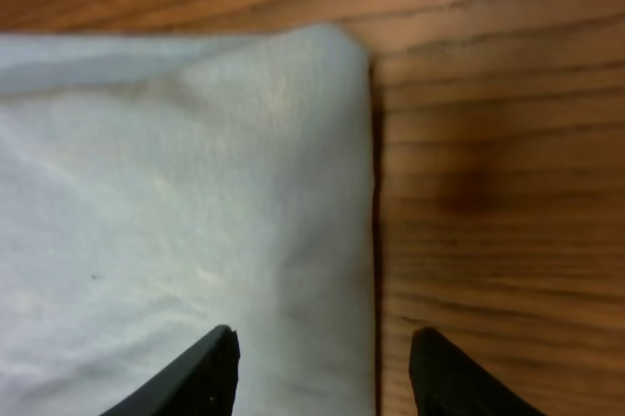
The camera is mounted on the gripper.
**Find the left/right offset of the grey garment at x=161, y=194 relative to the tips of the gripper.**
Left 2.5 inches

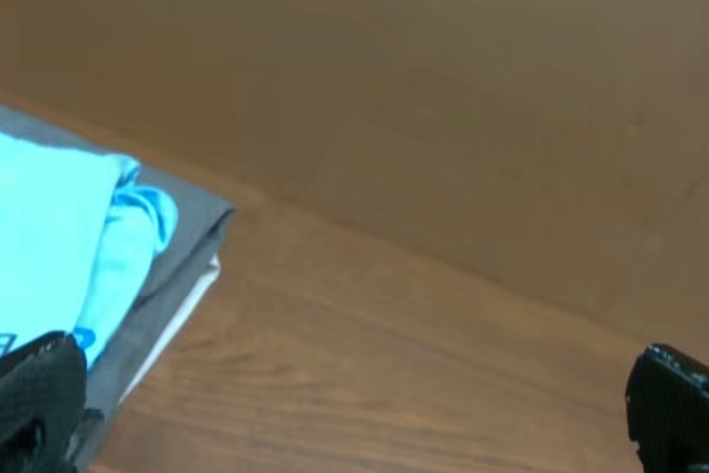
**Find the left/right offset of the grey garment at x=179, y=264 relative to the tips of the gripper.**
Left 4.8 inches

